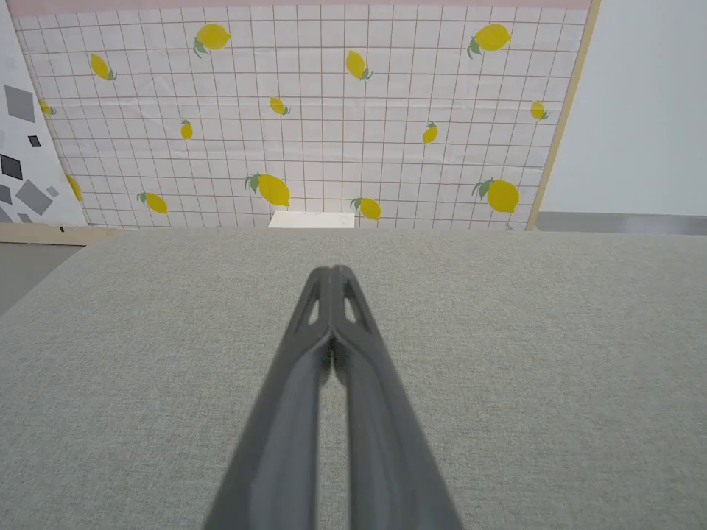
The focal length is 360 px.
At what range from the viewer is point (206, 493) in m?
0.191

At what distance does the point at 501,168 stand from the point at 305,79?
521 mm

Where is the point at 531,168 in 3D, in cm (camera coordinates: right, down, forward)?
(43.4, -23.9, 90.9)

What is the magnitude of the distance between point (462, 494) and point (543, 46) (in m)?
0.882

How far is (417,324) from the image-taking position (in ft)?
0.992

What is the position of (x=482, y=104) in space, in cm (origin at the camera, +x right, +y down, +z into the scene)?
(29.2, -36.7, 82.7)

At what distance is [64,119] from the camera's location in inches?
32.41

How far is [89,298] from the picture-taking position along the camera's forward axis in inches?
12.96

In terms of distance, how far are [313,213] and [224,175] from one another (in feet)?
0.845

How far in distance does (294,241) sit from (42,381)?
0.267 metres

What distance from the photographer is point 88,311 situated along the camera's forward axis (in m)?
0.313

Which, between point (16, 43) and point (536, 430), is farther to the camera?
point (16, 43)

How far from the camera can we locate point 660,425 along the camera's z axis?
9.18 inches

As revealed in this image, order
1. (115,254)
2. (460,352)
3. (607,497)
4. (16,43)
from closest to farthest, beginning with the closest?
(607,497) → (460,352) → (115,254) → (16,43)

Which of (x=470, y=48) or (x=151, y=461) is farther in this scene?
(x=470, y=48)

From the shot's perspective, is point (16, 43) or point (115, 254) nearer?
point (115, 254)

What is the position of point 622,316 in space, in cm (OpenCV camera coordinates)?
(22.6, 4.3, 31.9)

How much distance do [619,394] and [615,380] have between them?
12 millimetres

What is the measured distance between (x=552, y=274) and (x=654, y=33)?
3.175 ft

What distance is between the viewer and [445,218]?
0.988 meters

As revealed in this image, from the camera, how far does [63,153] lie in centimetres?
87.4

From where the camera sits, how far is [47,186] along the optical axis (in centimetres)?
92.7

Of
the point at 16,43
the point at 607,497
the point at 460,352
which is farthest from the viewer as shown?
the point at 16,43
